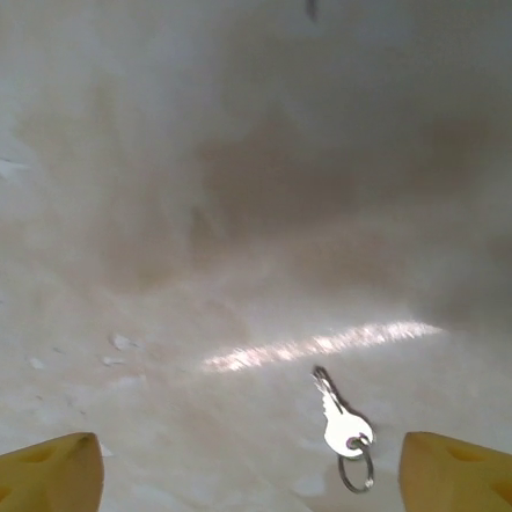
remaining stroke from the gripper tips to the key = 3.9 cm
